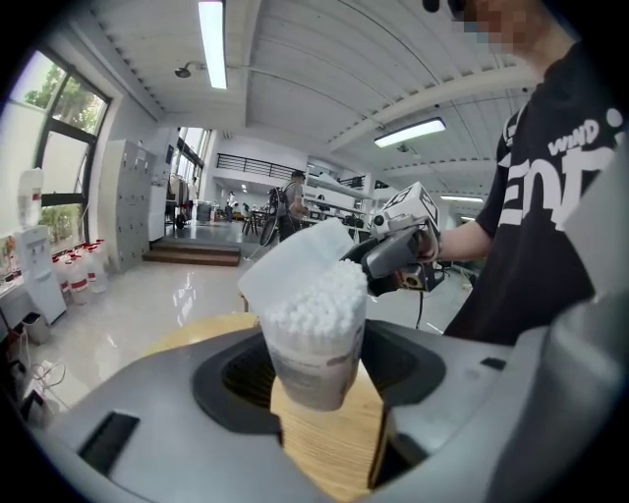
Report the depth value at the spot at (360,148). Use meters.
3.061 meters
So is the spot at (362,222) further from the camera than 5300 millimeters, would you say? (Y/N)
N
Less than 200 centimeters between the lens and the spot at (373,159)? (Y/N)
N
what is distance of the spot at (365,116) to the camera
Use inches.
75.3 inches
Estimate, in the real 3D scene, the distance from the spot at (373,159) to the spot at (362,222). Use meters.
1.749 meters
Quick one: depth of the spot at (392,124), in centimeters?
188.1 centimeters
